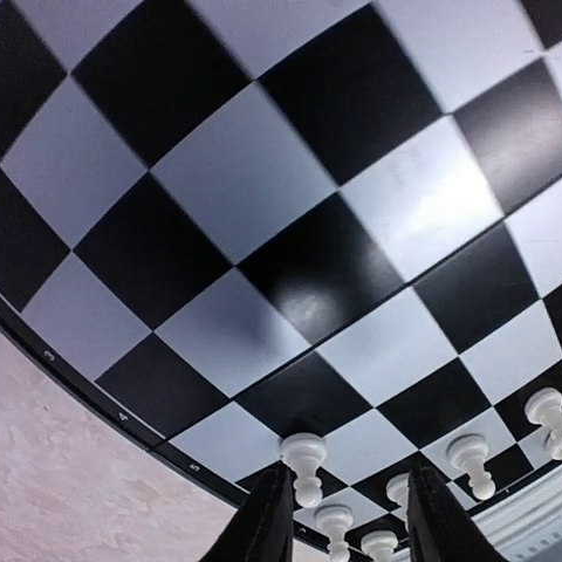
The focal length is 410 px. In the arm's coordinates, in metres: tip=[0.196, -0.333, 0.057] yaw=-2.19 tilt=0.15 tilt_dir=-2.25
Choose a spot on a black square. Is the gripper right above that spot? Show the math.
Black square: pixel (349, 90)
Where the gripper would land: (331, 398)
Gap right in the picture ≈ 0.008 m
Gap up in the picture ≈ 0.088 m
Picture right, in the arm's axes = (cos(yaw), sin(yaw)) = (cos(-2.19), sin(-2.19)) = (-0.580, -0.814)
Picture up, in the arm's axes = (-sin(yaw), cos(yaw)) = (0.814, -0.580)
Move = gap right × picture right + gap up × picture up = 0.008 × (-0.580, -0.814) + 0.088 × (0.814, -0.580) = (0.067, -0.058) m
New position = tip + move = (0.196, -0.333) + (0.067, -0.058) = (0.263, -0.391) m
Length of the move = √(0.067² + (-0.058)²) = 0.089 m
Lined up (within 0.02 m)? 0.089 ≥ 0.02, so no
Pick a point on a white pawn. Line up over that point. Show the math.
White pawn: pixel (302, 450)
Where the gripper would land: (331, 398)
Gap right in the picture ≈ -0.010 m
Gap up in the picture ≈ -0.018 m
Picture right, in the arm's axes = (cos(yaw), sin(yaw)) = (cos(-2.19), sin(-2.19)) = (-0.580, -0.814)
Picture up, in the arm's axes = (-sin(yaw), cos(yaw)) = (0.814, -0.580)
Move = gap right × picture right + gap up × picture up = -0.010 × (-0.580, -0.814) + (-0.018) × (0.814, -0.580) = (-0.009, 0.019) m
New position = tip + move = (0.196, -0.333) + (-0.009, 0.019) = (0.187, -0.314) m
Length of the move = √((-0.009)² + 0.019²) = 0.021 m
Lined up to begin with (within 0.02 m)? 0.021 ≥ 0.02, so no
